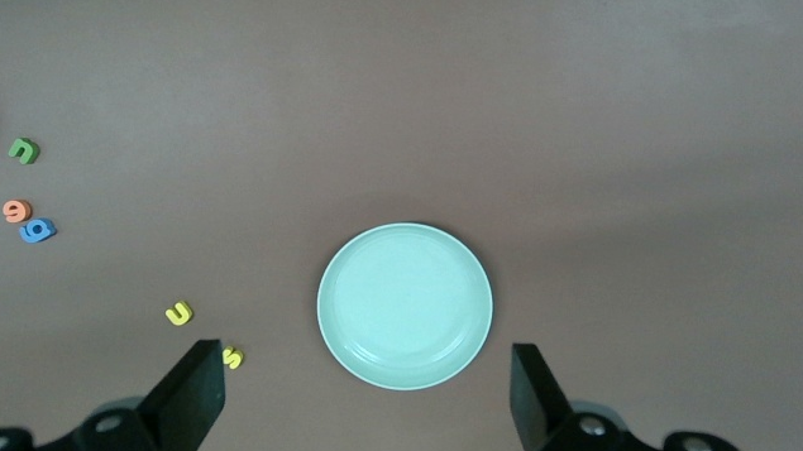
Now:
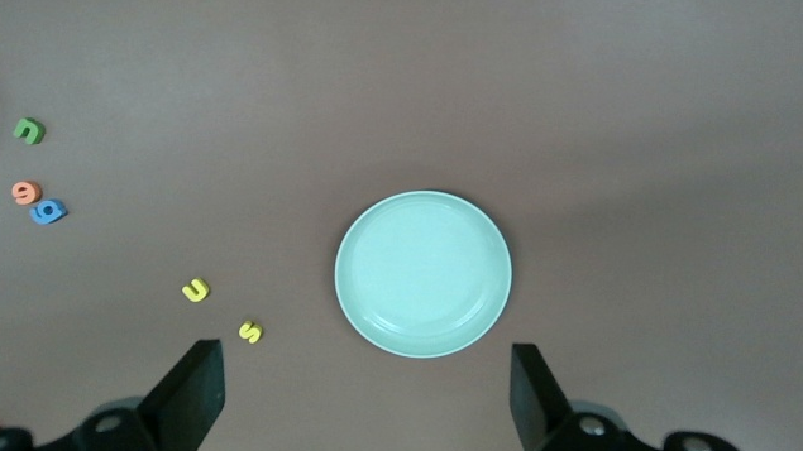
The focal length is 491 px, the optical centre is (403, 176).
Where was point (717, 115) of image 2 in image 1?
[698, 158]
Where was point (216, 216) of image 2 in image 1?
[203, 241]
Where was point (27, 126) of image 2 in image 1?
[22, 146]
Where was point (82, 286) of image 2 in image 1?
[67, 305]
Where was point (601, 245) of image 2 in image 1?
[582, 282]
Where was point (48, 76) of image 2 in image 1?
[46, 98]
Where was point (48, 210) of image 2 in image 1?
[37, 229]
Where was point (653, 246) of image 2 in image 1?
[634, 285]
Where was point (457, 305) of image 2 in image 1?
[438, 337]
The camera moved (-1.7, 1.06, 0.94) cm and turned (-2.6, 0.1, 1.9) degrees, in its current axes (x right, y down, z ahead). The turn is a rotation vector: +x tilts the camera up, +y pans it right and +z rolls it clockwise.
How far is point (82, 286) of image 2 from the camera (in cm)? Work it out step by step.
Match in image 1: (67, 305)
Lens distortion: small
Without the rotation = (67, 305) rotated by (2.6, -0.1, -1.9) degrees = (74, 293)
Shift in x = 74 - 82 = -8 px, too small to triangulate
Depth ~ 57.6 cm
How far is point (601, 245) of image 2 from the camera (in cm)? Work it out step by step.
Match in image 1: (582, 282)
Lens distortion: small
Without the rotation = (582, 282) rotated by (2.6, -0.1, -1.9) degrees = (583, 253)
Shift in x = 583 - 601 = -18 px
Pixels from centre = 583 - 403 = 180 px
Depth = (focal length * move right - pixels from centre * move ahead) / shift = (491 * (-1.7) - 180 * 0.94) / (-18) = (-834.7 - 169.2) / (-18) = -1003.9 / (-18) = 55.8 cm
